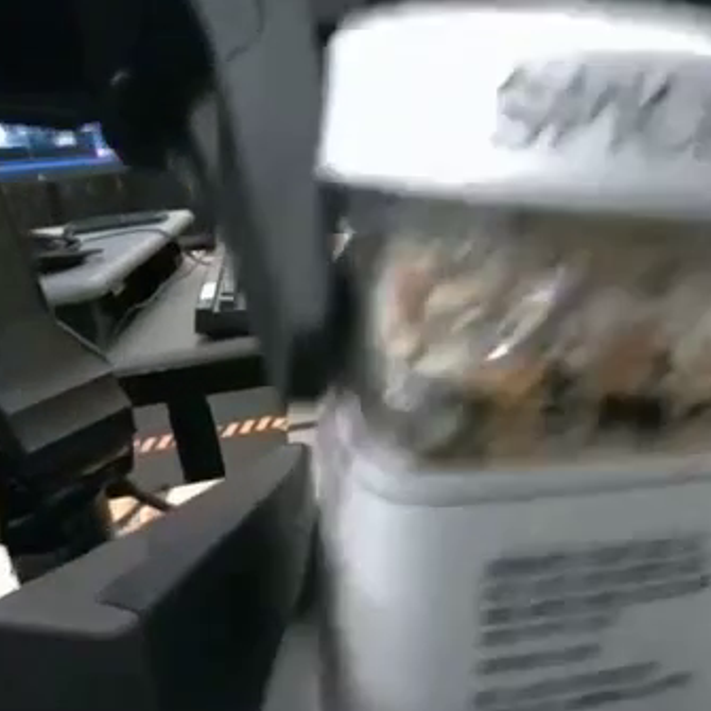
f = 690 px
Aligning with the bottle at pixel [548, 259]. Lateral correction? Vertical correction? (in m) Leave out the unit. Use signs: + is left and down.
[-0.001, -0.041]
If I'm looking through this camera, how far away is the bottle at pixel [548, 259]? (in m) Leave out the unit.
0.064
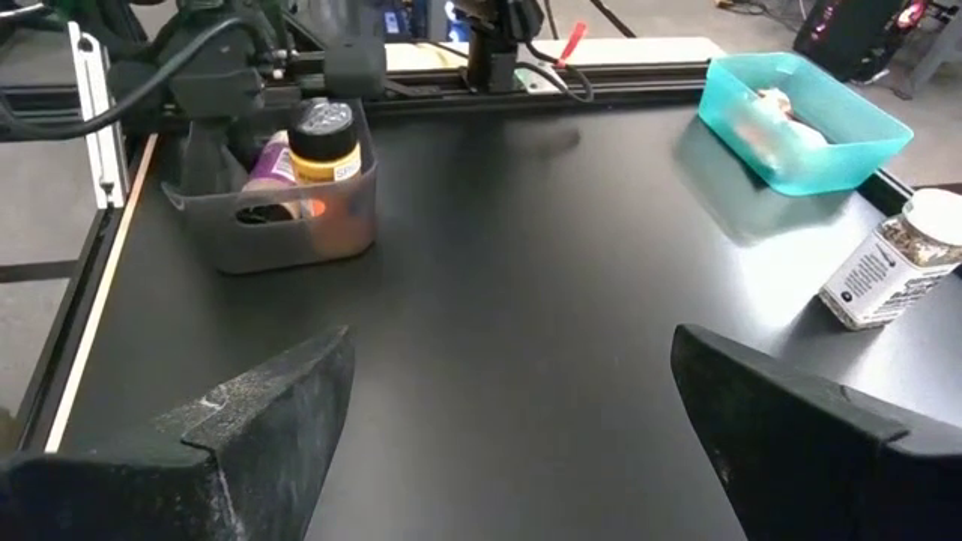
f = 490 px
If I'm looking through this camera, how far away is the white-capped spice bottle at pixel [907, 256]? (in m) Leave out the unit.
0.331
